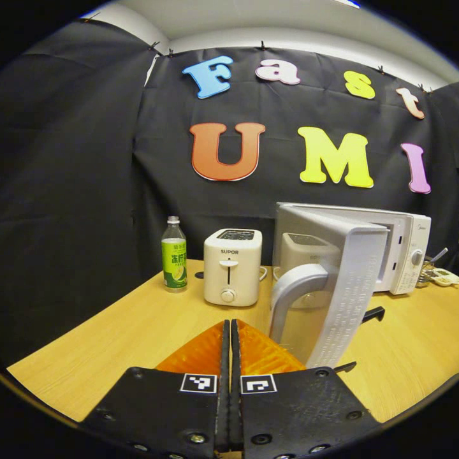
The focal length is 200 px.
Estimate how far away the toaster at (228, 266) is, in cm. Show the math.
Actual size ≈ 11.0 cm
Edges: (204, 265), (259, 268)
Size in pixels = √((259 − 204)² + (268 − 265)²) = 55 px
Distance = focal length × actual size / size in pixels = 200 × 11.0 / 55 = 40.0 cm
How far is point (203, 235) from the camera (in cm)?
77.9
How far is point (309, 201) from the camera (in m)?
0.736
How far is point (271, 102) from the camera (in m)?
0.701
